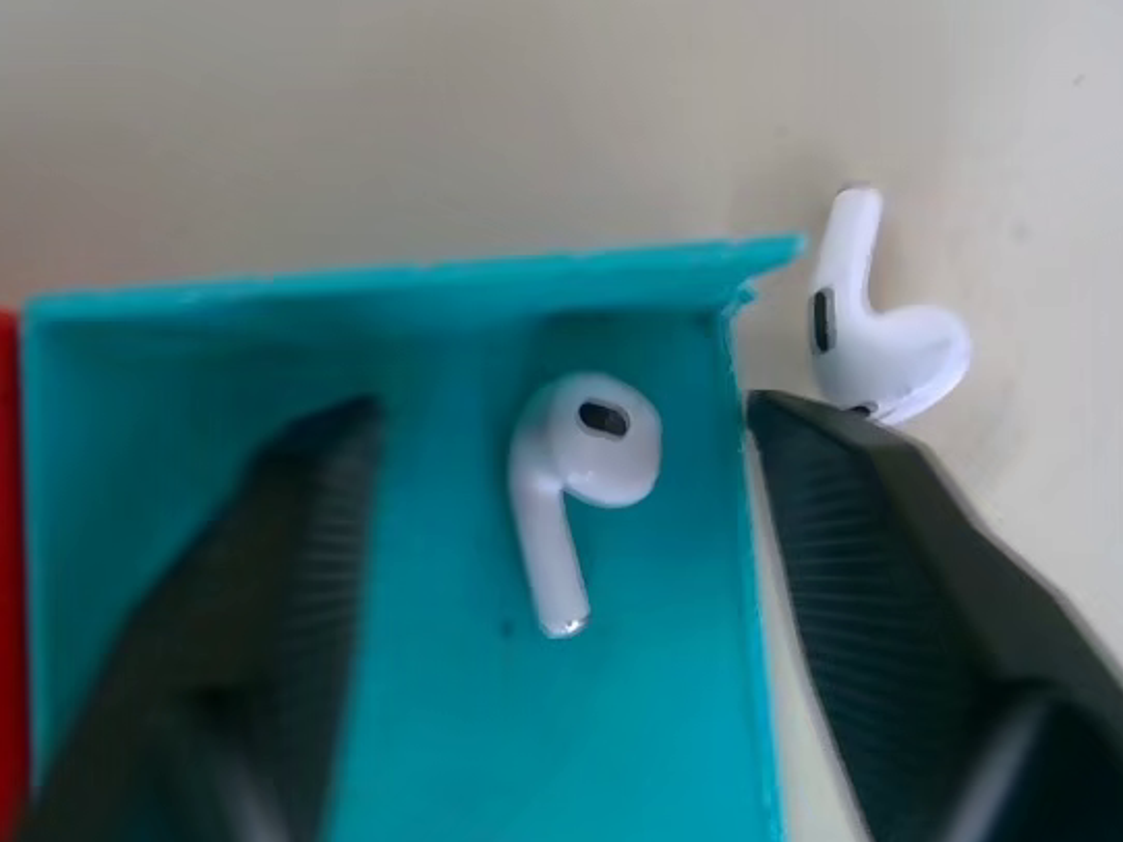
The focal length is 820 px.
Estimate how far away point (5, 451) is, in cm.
7.4
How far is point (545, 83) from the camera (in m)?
0.117
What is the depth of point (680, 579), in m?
0.105
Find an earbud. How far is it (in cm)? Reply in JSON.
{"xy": [891, 363], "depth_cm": 11.0}
